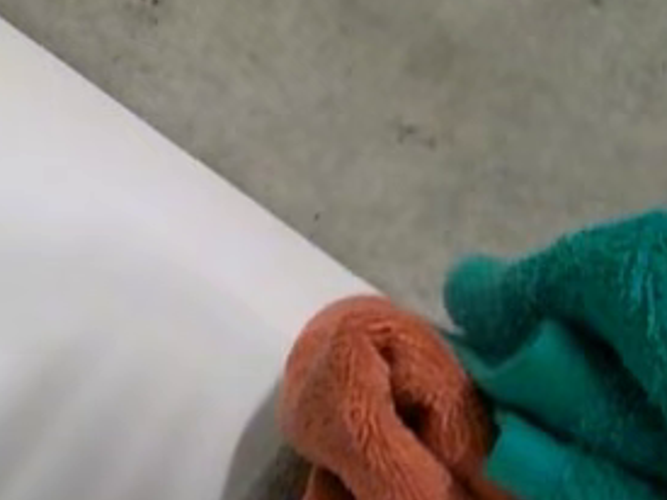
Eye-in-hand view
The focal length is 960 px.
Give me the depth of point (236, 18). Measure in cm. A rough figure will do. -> ~67 cm.
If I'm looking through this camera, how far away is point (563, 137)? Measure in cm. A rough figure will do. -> ~68 cm.
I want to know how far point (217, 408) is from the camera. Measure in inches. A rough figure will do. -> ~17 in.
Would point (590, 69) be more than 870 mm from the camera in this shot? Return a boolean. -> False
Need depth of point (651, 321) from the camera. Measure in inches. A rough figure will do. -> ~9 in.
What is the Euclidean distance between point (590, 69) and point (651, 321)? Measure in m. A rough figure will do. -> ~0.47 m.
